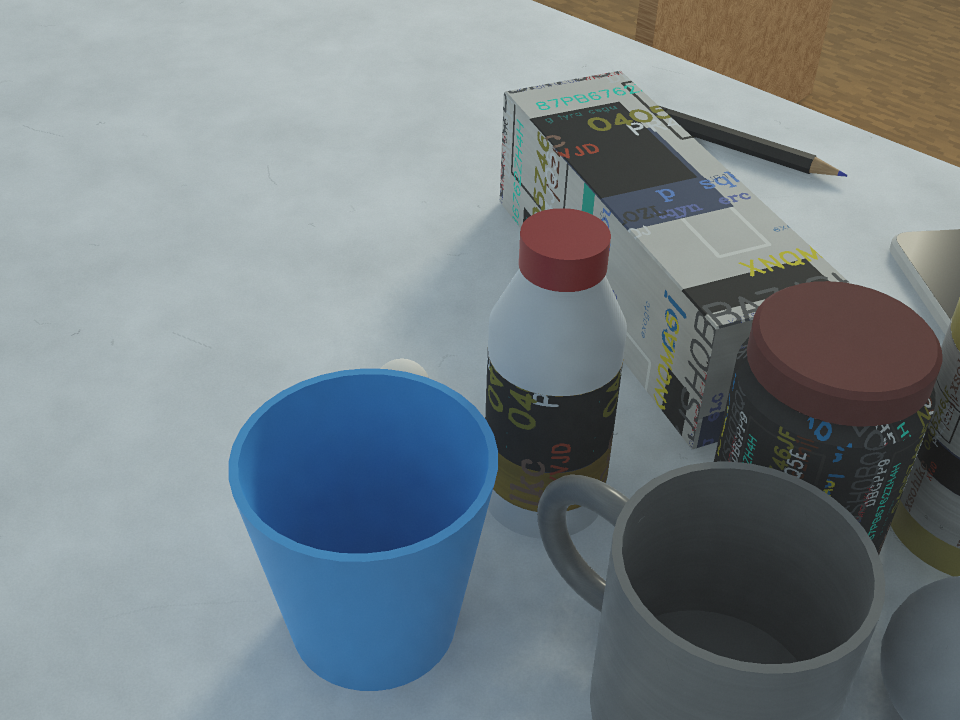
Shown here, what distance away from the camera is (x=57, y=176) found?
635 millimetres

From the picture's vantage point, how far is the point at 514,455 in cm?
42.3

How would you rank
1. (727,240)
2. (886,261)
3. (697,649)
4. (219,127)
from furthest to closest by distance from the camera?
(219,127) → (886,261) → (727,240) → (697,649)

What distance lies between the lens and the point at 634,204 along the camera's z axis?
1.658 feet

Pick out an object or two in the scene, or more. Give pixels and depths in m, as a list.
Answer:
- mug (721, 593): 0.410 m
- jar (835, 395): 0.366 m

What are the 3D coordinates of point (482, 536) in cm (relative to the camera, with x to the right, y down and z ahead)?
(0.1, 6.8, 44.7)

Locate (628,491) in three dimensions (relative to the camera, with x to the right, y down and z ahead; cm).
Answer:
(6.0, 5.3, 46.7)

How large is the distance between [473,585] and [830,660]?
15.0 centimetres

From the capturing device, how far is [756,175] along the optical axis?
2.138ft

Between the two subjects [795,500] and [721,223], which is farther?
[721,223]

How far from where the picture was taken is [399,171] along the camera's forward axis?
646 millimetres

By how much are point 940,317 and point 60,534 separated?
401mm

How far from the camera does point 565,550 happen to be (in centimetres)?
40.3

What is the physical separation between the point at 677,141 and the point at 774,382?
20.2cm

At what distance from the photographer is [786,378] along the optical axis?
1.224 ft

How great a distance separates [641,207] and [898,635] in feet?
0.701

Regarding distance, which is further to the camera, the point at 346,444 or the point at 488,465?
the point at 346,444

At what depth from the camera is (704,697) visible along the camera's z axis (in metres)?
0.325
